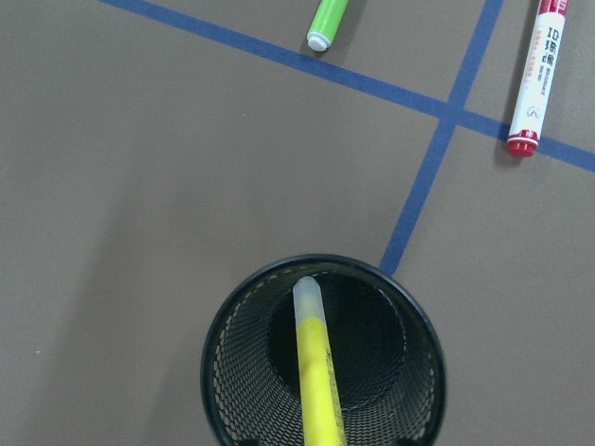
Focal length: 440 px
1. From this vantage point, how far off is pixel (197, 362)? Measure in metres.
0.265 m
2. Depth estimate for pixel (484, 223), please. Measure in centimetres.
25.0 cm
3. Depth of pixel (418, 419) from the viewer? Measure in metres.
0.169 m
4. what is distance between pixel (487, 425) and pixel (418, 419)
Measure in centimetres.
9.6 cm
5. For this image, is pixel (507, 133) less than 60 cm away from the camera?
yes
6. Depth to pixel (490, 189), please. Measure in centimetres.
25.1 cm
